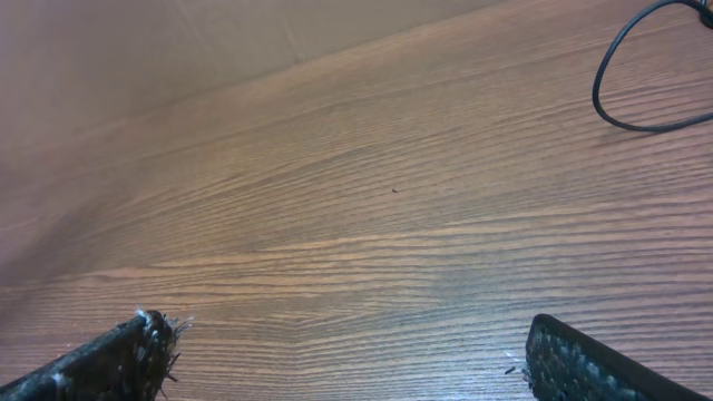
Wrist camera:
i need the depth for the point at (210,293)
about 0.335 m
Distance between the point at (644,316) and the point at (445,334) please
about 0.115 m
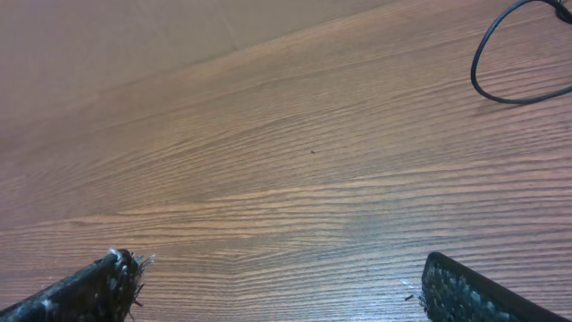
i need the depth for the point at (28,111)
about 0.790 m
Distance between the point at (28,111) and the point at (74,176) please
about 0.487 m
